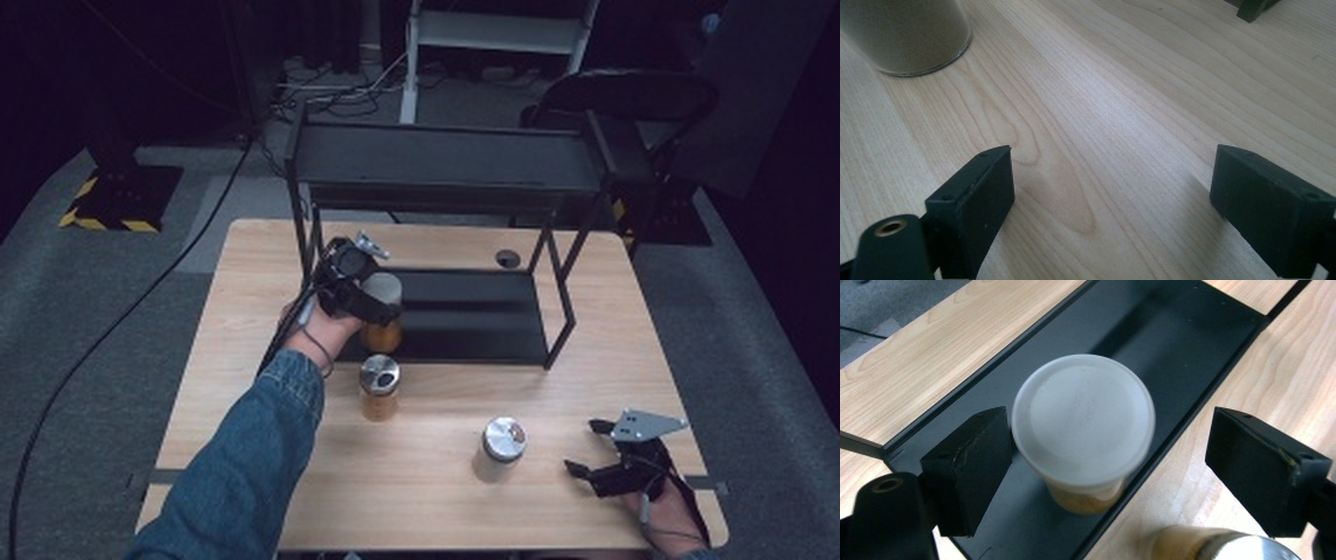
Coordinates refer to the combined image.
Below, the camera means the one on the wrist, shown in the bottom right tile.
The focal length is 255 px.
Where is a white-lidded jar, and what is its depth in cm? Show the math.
Pixel: (1083, 420)
Edge pixels: (1033, 467), (1145, 386)
Size in pixels = √((1145 − 1033)² + (467 − 386)²) = 138 px
Actual size ≈ 6.4 cm
Depth = focal length × actual size ÷ size in pixels = 255 × 6.4 ÷ 138 = 11.8 cm
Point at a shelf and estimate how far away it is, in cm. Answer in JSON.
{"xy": [1191, 333], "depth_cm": 31.3}
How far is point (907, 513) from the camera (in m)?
0.055
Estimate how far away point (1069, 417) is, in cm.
11.5
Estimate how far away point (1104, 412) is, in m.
0.115
